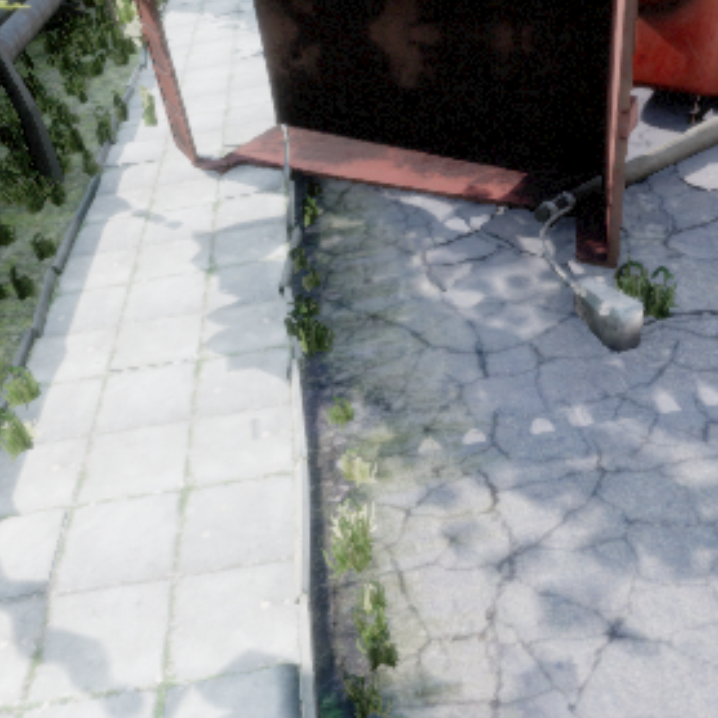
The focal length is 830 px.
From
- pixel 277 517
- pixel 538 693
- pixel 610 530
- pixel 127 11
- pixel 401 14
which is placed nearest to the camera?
pixel 538 693

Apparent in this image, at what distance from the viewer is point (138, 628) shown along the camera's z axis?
234 inches

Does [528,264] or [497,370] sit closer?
[497,370]

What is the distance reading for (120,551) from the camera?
6637mm

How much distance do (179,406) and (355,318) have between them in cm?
215

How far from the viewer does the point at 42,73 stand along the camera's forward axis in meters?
19.3

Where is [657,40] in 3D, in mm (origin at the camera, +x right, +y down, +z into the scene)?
(3940, -4152, 11501)

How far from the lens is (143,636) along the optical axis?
589cm

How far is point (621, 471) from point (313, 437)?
268cm

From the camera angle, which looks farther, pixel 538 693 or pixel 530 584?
pixel 530 584

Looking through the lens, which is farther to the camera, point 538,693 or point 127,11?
point 127,11

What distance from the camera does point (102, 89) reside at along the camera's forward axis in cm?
1761

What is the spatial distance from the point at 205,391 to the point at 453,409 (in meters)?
2.54

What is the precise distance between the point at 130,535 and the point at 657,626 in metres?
4.15

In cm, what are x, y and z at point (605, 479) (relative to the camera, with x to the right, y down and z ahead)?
(197, 99, 659)

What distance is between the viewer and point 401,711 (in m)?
5.12

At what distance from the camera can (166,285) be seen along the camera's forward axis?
33.7 feet

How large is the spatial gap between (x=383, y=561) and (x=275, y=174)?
25.4 ft

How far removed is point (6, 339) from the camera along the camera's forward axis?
974 cm

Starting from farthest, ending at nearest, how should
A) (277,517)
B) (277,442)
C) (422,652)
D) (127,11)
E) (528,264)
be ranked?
(127,11), (528,264), (277,442), (277,517), (422,652)

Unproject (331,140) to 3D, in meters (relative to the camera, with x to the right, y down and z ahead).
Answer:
(-0.43, -3.27, 13.07)

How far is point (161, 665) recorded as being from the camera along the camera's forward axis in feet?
18.6

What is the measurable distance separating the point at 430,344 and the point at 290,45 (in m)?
6.66
